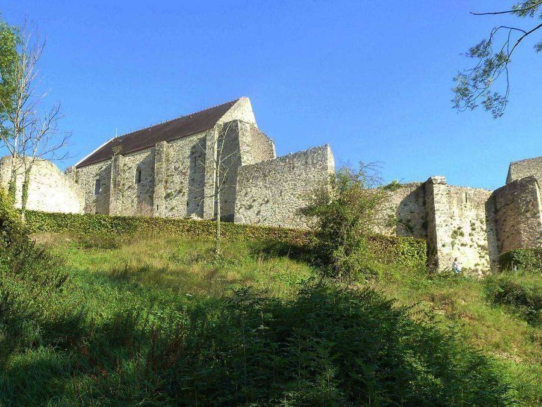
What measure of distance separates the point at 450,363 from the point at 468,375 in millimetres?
194

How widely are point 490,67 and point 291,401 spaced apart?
3807 millimetres

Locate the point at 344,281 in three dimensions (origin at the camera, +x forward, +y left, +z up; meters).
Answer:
(10.94, -1.81, -1.92)

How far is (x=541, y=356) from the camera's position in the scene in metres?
8.42

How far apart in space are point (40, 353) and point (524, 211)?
1780cm

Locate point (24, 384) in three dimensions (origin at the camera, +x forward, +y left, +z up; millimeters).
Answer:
(4105, 2364, -1731)

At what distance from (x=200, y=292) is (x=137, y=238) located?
665cm

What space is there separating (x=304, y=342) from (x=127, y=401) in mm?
1610

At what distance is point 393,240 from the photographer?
15440 mm

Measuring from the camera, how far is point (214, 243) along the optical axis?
14.0 metres

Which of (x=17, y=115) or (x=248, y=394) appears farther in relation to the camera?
(x=17, y=115)

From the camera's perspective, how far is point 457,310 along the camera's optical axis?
10.1 meters

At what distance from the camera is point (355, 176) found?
14.6 meters

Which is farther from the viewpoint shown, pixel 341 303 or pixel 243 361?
pixel 341 303

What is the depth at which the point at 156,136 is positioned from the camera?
2989cm

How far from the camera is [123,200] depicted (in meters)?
28.1

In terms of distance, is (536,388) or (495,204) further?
(495,204)

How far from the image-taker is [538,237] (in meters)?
16.8

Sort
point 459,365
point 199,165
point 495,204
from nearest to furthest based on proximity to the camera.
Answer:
point 459,365 < point 495,204 < point 199,165

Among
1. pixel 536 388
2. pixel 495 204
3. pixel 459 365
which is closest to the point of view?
pixel 459 365

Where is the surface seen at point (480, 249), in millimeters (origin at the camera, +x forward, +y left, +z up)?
(18261, -8529, -1889)

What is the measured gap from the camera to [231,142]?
81.0 feet

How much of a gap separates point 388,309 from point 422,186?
14.6 m
